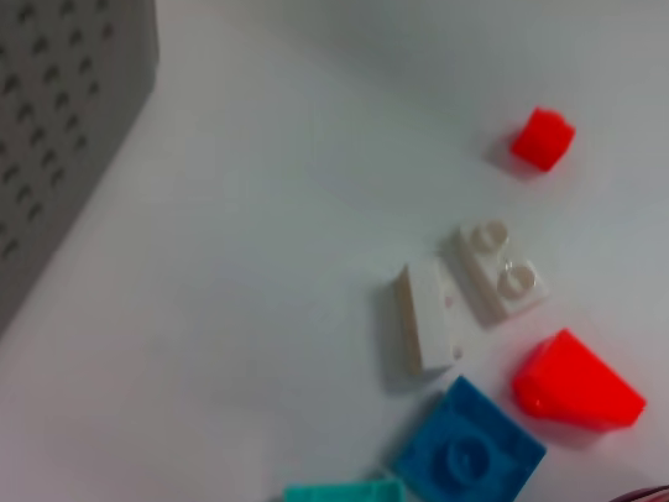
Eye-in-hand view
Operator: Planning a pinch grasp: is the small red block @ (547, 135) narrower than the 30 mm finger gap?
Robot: Yes.
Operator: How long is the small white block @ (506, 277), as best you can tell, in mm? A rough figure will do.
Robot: ~31 mm.
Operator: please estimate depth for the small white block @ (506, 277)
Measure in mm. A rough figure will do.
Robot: ~235 mm.
